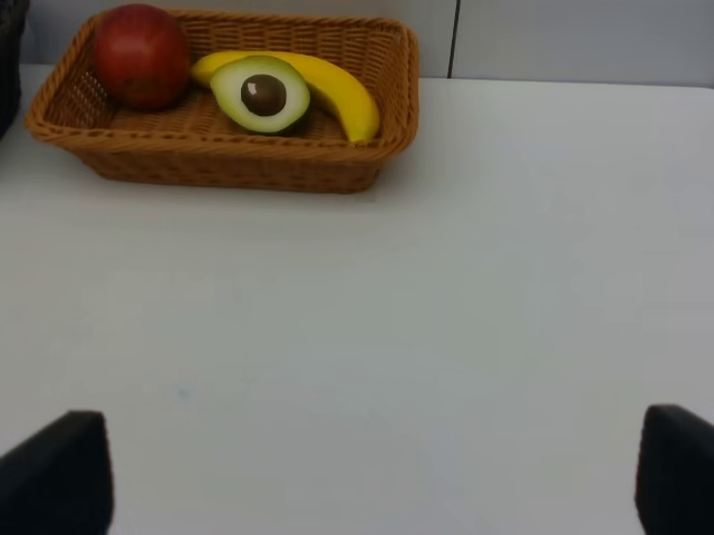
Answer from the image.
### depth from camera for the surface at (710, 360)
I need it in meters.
I'd say 0.45 meters.

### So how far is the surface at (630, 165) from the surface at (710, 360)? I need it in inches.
Looks like 8 inches.

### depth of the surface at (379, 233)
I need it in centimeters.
Maybe 52 centimeters.

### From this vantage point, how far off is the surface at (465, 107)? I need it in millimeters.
That's 642 millimeters.

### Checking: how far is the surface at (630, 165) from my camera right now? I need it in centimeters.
Approximately 58 centimeters.

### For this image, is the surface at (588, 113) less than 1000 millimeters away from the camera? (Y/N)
Y.

